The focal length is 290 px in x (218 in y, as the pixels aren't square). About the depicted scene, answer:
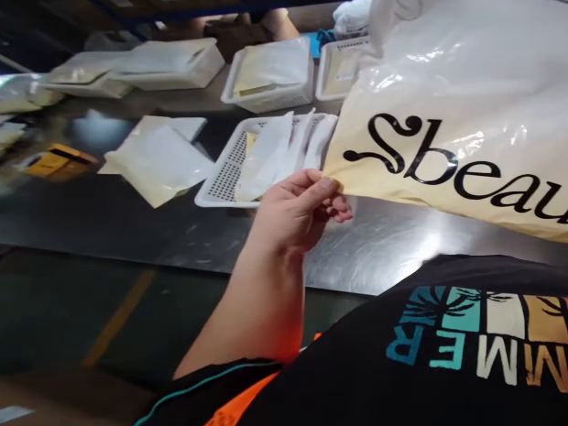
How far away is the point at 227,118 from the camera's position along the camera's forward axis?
5.690 feet

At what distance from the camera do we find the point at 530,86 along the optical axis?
169 mm

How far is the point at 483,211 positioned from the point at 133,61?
1.70m

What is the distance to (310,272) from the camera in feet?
2.65

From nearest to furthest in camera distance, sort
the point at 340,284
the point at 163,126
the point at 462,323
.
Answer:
the point at 462,323, the point at 340,284, the point at 163,126

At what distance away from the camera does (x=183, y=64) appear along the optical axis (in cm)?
144.4

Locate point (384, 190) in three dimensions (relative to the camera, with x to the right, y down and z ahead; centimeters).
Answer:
(8.8, -2.8, 27.4)

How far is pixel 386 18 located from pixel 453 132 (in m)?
0.12

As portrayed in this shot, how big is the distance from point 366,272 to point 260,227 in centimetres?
47.2

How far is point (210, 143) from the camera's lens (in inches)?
73.76

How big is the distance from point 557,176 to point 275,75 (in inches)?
44.58

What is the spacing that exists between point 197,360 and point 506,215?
36.0cm

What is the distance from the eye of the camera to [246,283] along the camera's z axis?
1.141 ft

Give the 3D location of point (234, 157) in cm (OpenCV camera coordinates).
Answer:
(-13.3, -22.2, 104.9)

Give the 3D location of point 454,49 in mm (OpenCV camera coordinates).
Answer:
(121, -171, 194)

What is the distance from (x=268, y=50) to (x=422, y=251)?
3.715 feet

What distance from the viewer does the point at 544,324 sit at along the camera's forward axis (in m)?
0.16

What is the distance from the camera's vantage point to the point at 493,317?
183 mm

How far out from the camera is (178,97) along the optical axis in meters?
1.68

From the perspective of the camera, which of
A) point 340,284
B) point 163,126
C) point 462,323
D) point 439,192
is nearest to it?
point 462,323

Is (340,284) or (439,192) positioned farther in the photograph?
(340,284)

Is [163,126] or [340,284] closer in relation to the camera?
[340,284]
